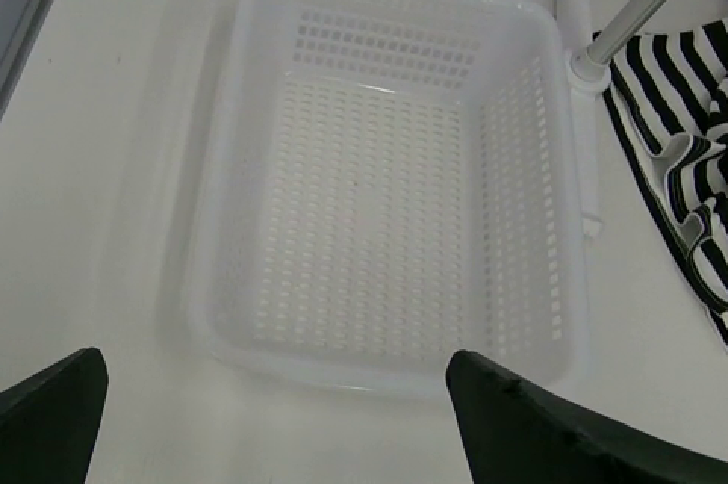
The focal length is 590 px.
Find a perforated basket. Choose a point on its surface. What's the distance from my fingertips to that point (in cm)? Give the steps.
Where the fingertips would meet: at (282, 365), depth ~ 14.9 cm
Perforated basket: at (389, 214), depth ~ 51.6 cm
Ahead = object depth - fingertip depth = 51.6 - 14.9 = 36.7 cm
Right of the fingertips ~ 8.9 cm
Down from the fingertips ~ -8.4 cm
Distance = sqrt(ahead**2 + right**2 + down**2) = sqrt(36.7**2 + 8.9**2 + (-8.4)**2) = 38.7 cm
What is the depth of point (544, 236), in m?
0.435
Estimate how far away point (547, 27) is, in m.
0.485
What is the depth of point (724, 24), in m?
0.648
